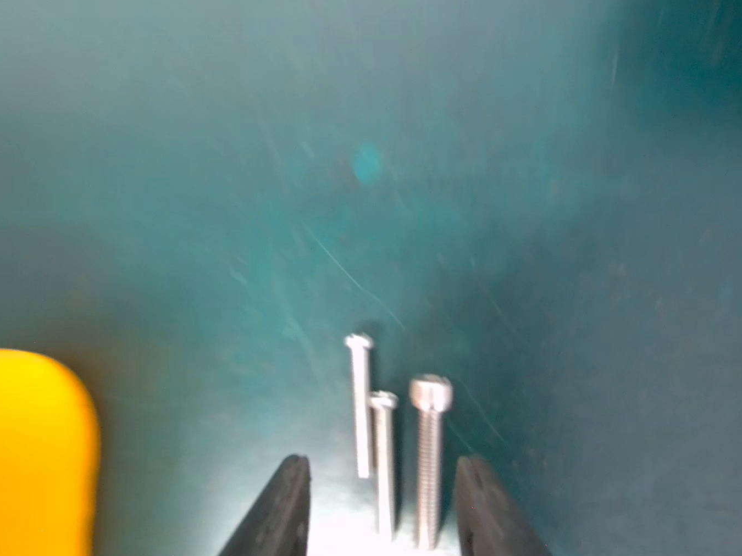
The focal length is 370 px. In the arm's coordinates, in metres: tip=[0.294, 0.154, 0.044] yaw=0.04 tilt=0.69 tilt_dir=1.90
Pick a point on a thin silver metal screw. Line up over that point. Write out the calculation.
Thin silver metal screw: pixel (431, 388)
Spot straight below the gripper: (389, 453)
Gap right in the image ≈ 0.015 m
Gap up in the image ≈ 0.020 m
Image right, in the arm's axes = (cos(yaw), sin(yaw)) = (cos(0.04), sin(0.04)) = (0.999, 0.040)
Image up, in the arm's axes = (-sin(yaw), cos(yaw)) = (-0.040, 0.999)
Move = gap right × image right + gap up × image up = 0.015 × (0.999, 0.040) + 0.020 × (-0.040, 0.999) = (0.014, 0.021) m
New position = tip + move = (0.294, 0.154) + (0.014, 0.021) = (0.308, 0.175) m
Distance to move = √(0.014² + 0.021²) = 0.025 m
Lined up before the move (within 0.02 m)? 0.025 ≥ 0.02, so no
